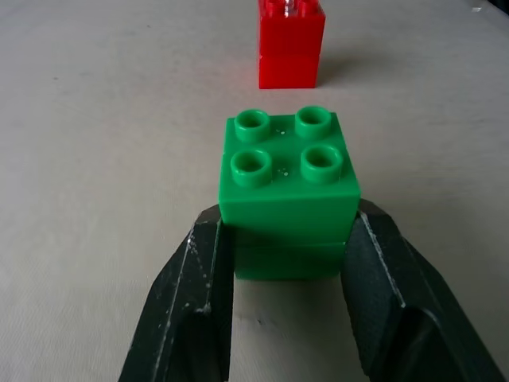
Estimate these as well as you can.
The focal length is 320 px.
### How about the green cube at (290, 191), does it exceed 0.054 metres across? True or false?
false

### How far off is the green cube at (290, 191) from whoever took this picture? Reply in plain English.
From the lens, the green cube at (290, 191) is about 0.07 metres away.

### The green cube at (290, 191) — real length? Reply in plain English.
In real life, the green cube at (290, 191) is about 0.05 metres long.

